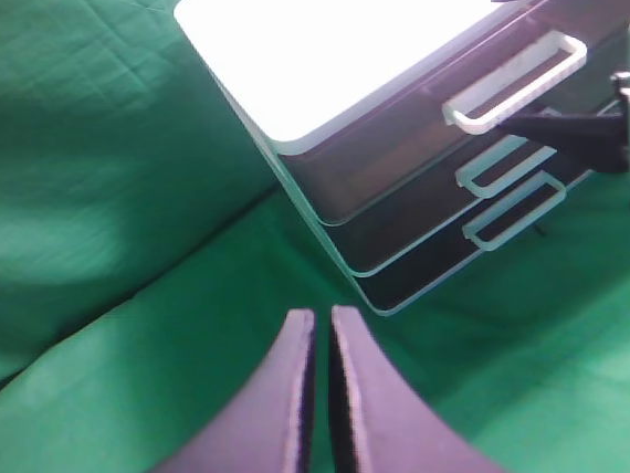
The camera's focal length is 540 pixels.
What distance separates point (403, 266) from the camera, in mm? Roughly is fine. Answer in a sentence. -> It's roughly 540 mm from the lens.
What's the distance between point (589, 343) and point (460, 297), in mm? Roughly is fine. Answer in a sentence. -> It's about 124 mm.
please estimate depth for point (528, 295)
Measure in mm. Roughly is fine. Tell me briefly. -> About 553 mm.
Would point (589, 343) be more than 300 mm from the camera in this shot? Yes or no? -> yes
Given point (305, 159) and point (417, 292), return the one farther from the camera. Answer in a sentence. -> Point (417, 292) is the more distant one.
